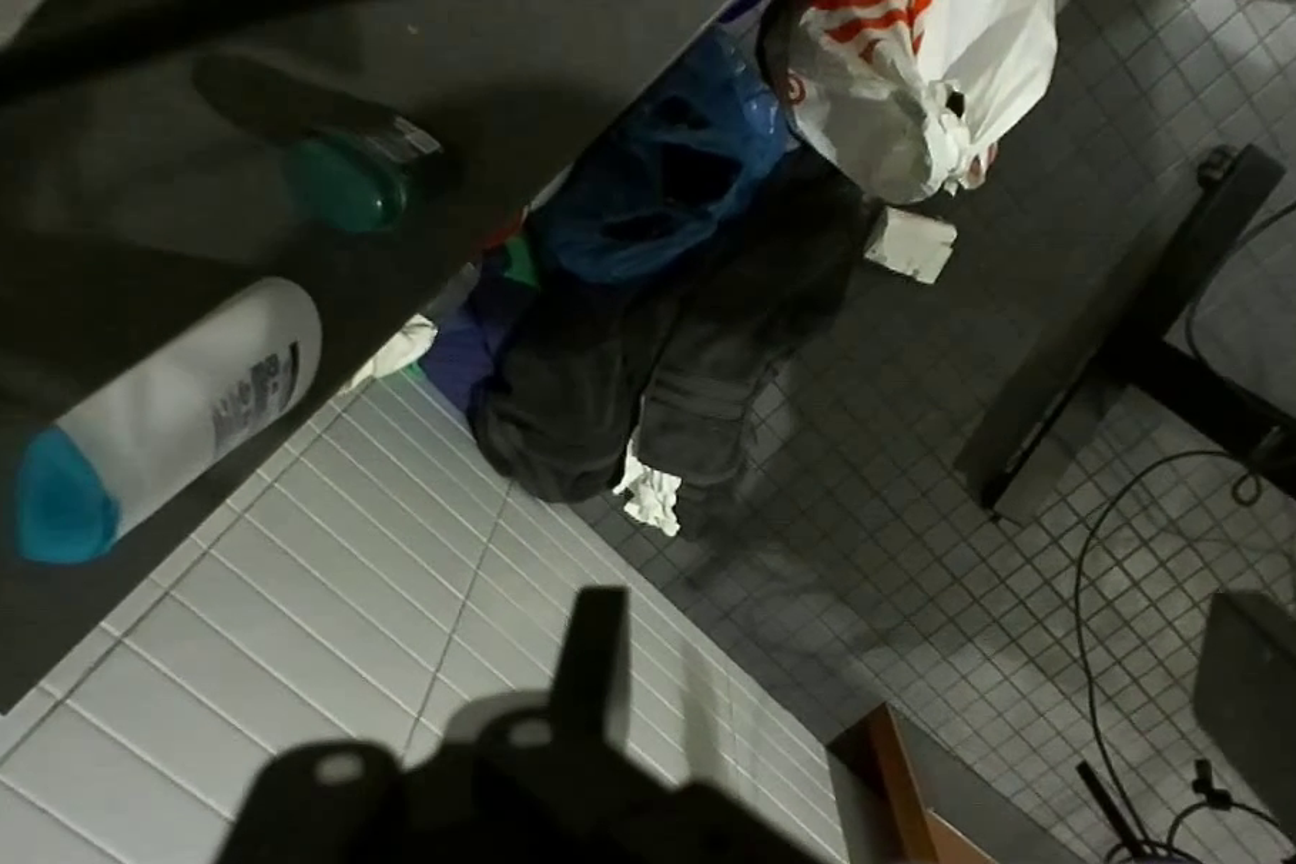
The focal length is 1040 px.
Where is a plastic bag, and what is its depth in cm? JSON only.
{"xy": [693, 126], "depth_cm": 111.3}
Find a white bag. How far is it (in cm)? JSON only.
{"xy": [883, 54], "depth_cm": 115.6}
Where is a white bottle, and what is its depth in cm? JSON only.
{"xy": [147, 432], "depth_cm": 37.8}
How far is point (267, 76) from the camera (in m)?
0.481
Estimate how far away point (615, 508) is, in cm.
166.9
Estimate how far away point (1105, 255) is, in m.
1.545
